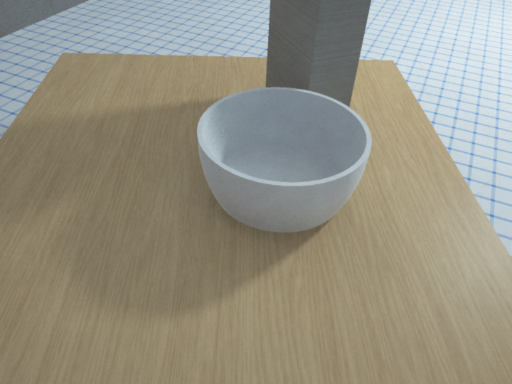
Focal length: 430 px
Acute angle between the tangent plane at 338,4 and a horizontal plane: 90°
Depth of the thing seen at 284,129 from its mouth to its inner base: 1.8 inches
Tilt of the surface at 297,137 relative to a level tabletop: 72°
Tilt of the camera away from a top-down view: 48°
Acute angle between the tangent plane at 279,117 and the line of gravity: 10°
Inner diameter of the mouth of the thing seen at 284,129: 4.4 inches
